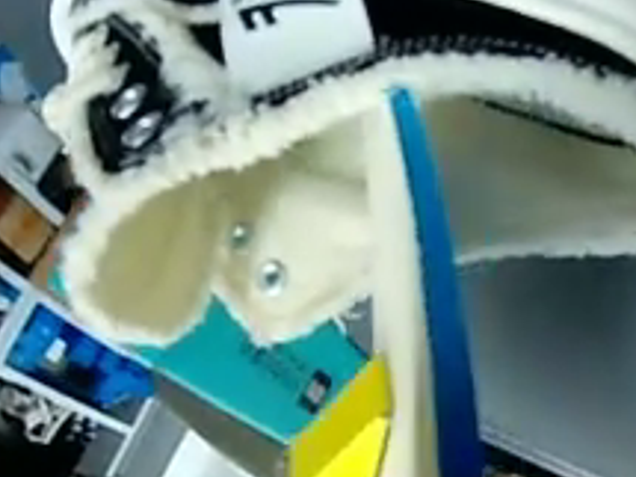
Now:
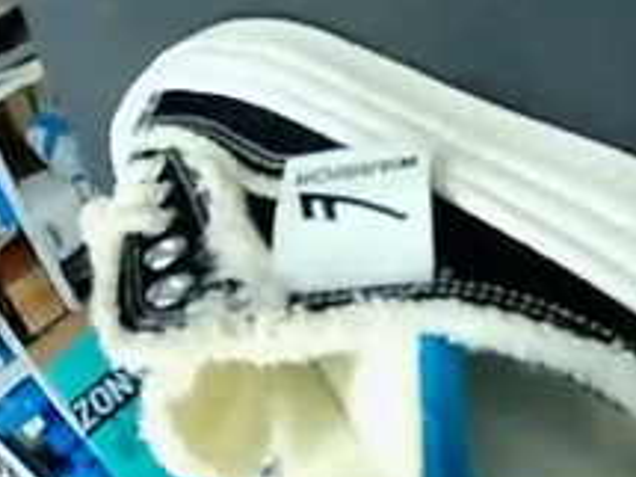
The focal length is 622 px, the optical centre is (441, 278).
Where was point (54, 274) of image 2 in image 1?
[34, 197]
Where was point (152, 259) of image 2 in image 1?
[118, 111]
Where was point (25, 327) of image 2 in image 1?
[20, 259]
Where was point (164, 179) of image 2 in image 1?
[110, 42]
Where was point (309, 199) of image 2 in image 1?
[247, 13]
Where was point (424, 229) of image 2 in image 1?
[357, 7]
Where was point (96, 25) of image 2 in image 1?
out of view
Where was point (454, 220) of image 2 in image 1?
out of view
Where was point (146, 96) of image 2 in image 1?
out of view
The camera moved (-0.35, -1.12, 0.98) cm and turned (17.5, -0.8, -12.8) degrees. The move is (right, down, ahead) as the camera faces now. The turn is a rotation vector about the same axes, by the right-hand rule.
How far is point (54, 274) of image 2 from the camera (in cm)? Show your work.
In image 1: (34, 197)
Lens distortion: too large to triangulate
Depth ≈ 246.9 cm
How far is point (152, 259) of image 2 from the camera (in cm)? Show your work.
In image 1: (118, 111)
Lens distortion: too large to triangulate
Depth ≈ 14.3 cm
